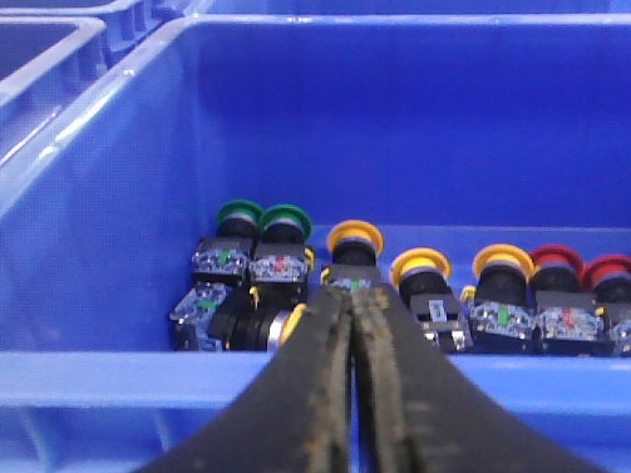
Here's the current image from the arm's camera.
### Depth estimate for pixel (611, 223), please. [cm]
That's 45.7 cm.

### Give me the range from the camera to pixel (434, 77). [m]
0.403 m from the camera.

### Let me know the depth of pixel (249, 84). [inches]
I'd say 16.3 in.

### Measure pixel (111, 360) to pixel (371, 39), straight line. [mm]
Around 304 mm, point to point.

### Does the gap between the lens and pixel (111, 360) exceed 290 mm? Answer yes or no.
No

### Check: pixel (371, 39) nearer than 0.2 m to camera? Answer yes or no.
No

